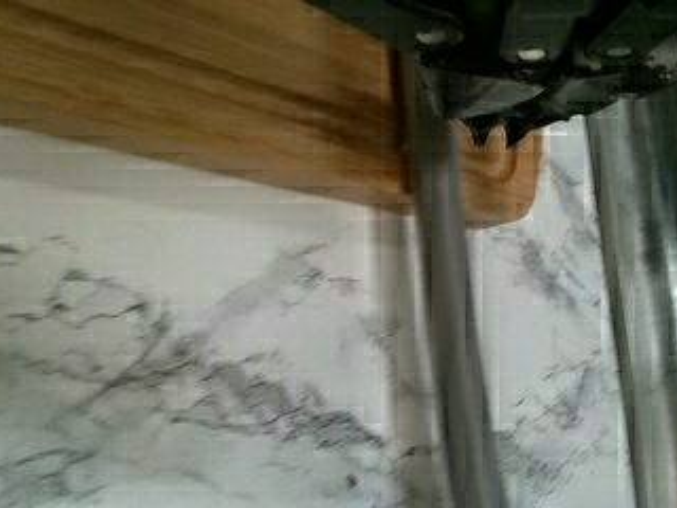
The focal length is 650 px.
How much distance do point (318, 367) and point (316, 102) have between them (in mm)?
85

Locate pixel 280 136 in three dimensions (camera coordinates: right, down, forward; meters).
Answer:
(-0.017, -0.035, 0.196)

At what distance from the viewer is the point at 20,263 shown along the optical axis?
0.168 m

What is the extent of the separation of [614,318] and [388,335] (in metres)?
0.149

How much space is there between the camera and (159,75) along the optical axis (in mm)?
177

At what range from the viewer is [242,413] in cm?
19.7

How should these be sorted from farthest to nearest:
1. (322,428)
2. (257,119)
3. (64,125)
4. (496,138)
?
(496,138) > (322,428) > (257,119) > (64,125)

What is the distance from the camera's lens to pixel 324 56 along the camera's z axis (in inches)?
8.25

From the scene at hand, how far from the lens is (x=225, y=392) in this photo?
0.195 metres

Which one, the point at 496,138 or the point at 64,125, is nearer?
the point at 64,125

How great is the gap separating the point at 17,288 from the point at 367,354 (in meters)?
0.110

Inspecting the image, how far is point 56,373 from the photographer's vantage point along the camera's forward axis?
0.170 metres

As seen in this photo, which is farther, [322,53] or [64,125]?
[322,53]

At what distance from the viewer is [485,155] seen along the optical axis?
0.819ft

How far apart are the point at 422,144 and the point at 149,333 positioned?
104 mm

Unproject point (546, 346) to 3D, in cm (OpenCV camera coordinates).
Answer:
(9.3, 4.1, 28.6)

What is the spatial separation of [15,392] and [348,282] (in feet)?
0.345

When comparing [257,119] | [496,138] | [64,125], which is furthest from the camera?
[496,138]

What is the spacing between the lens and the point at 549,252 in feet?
0.980

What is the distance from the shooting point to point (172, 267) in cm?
19.1

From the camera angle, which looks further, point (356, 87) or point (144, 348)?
point (356, 87)

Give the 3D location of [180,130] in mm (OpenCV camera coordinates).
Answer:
(-42, -33, 178)

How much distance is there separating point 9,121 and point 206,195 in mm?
55
